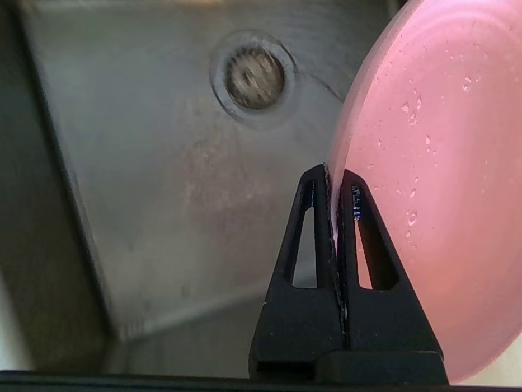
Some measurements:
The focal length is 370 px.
What's the length of the vector from the drain strainer to the steel sink? I need it in millimetres. Roughly is fine. -> The distance is about 168 mm.
What gripper opening do I need for the drain strainer? I need it in millimetres. Roughly is fine. -> About 83 mm across.
How far does the camera sit from the pink plate? I need it in millimetres. Roughly is fine. -> Somewhere near 193 mm.
What's the depth to the drain strainer? I need it in millimetres. Roughly is fine. -> Looks like 486 mm.
Can you tell how far the steel sink is from the camera? I need it in millimetres. Roughly is fine. -> 441 mm from the camera.
